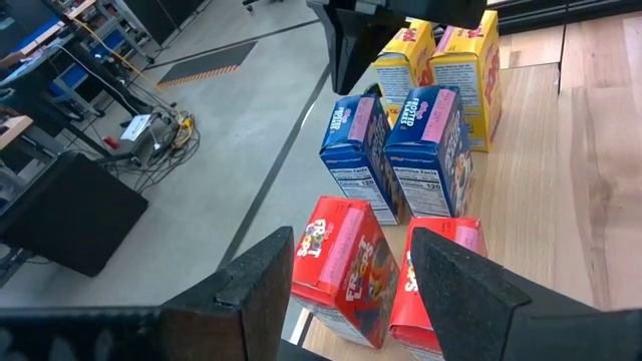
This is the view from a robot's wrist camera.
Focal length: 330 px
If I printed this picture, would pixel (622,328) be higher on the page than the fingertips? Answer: No.
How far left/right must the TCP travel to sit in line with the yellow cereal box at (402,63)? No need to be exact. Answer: I'd say 6 cm to the right.
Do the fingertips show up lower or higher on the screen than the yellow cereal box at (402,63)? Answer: The fingertips are lower in the photo.
